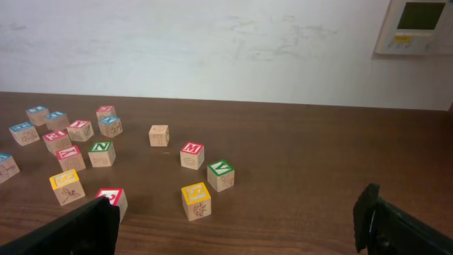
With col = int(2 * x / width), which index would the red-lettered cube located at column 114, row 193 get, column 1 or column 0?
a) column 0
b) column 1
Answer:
a)
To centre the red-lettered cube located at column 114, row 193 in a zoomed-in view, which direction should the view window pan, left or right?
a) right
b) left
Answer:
b)
